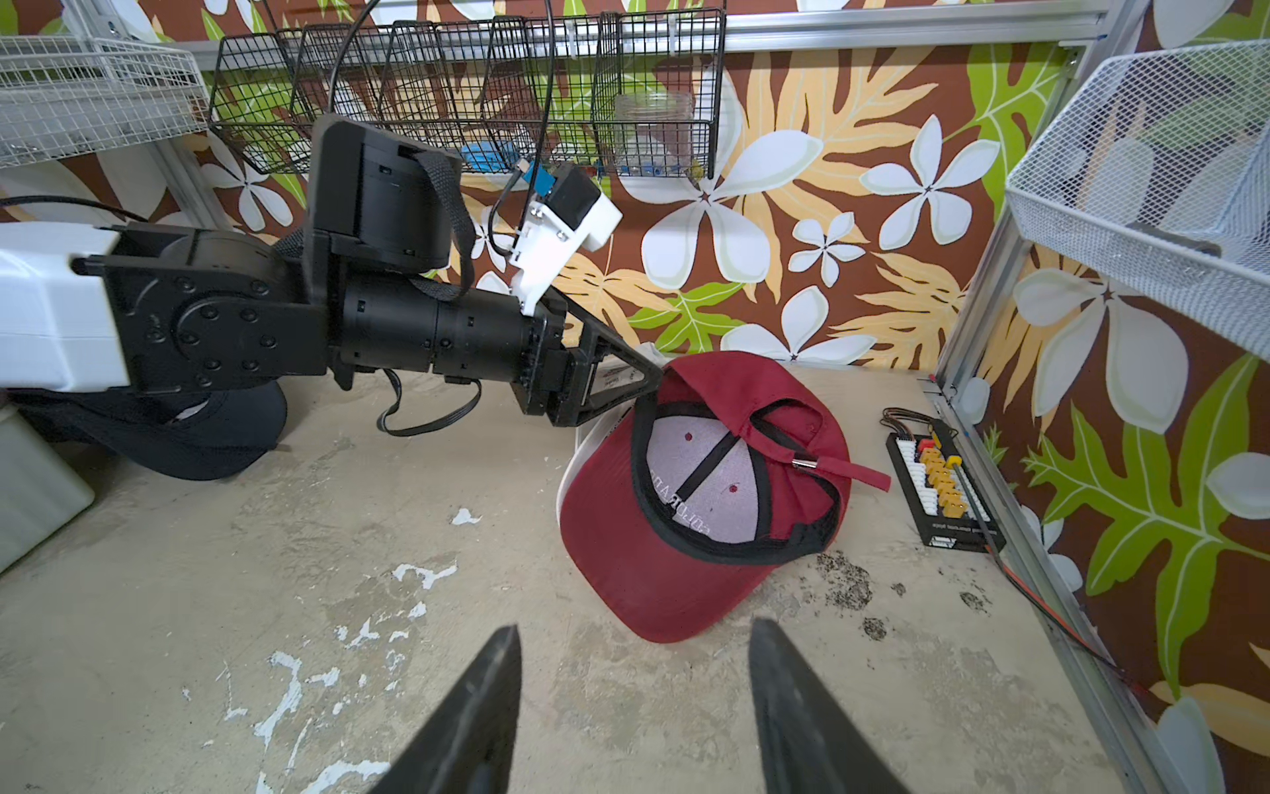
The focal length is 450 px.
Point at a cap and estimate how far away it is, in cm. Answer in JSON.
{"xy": [712, 491], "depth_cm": 46.2}
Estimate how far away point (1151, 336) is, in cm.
37.9
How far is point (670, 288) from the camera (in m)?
0.689
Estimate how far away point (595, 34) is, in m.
0.496
